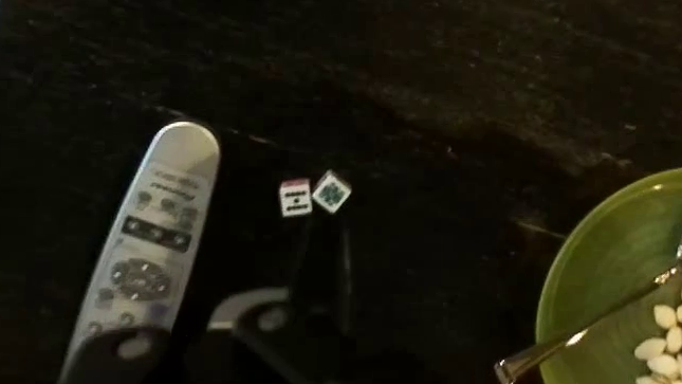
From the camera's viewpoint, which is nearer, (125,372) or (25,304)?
(125,372)

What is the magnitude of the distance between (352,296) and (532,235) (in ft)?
0.369

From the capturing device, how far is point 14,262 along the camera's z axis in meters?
0.445

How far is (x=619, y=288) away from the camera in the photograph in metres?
0.466

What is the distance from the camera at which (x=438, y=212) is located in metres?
0.451

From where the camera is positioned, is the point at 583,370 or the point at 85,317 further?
the point at 583,370

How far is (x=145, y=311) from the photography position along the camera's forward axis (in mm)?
434

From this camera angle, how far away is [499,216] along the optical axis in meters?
0.453

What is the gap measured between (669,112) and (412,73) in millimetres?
156

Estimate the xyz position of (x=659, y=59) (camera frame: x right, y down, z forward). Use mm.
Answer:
(186, -77, 434)

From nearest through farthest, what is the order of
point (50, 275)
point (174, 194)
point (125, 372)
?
1. point (125, 372)
2. point (174, 194)
3. point (50, 275)

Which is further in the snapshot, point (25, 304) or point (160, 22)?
point (25, 304)

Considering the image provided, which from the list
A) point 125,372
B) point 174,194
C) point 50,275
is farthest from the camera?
point 50,275

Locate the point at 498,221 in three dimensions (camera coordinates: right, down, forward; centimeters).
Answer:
(9.4, 1.7, 45.4)

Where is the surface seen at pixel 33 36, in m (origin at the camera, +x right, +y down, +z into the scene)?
(-0.159, -0.082, 0.417)

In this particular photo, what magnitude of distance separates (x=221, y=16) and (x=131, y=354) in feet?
1.091

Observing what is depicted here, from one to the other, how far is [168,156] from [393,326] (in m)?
0.165

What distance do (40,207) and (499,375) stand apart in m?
0.274

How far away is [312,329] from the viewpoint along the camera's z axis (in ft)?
0.381

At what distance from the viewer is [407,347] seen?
1.543 ft

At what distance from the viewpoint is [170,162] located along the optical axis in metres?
0.412

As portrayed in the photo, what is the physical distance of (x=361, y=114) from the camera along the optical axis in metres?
0.435
